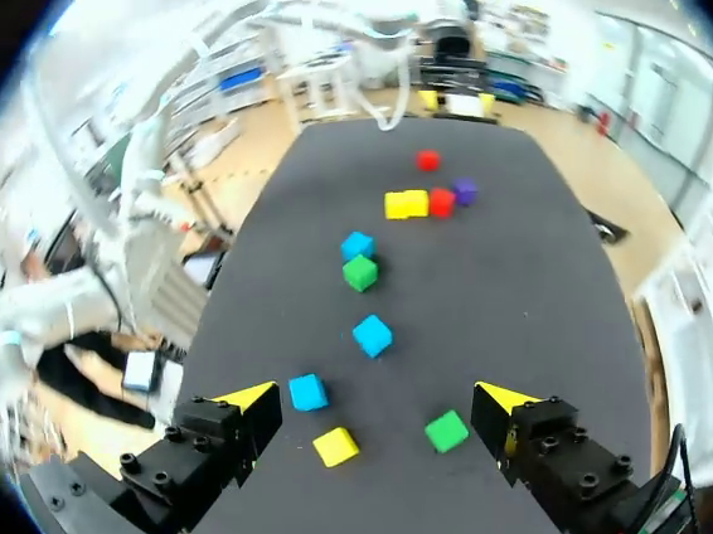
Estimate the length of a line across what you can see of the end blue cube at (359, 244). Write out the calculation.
Actual size ≈ 4.2 cm
Opposite edges: (342, 248), (372, 242)
Size in pixels = √((372 − 342)² + (248 − 242)²) = 31 px
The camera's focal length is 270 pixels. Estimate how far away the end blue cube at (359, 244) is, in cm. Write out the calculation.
Depth = focal length × actual size / size in pixels = 270 × 4.2 / 31 = 36.6 cm
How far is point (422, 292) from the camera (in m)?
0.34
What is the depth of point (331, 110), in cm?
238.7
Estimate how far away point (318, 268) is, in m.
0.37
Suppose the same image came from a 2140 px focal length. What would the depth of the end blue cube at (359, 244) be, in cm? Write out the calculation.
Depth = focal length × actual size / size in pixels = 2140 × 4.2 / 31 = 289.9 cm
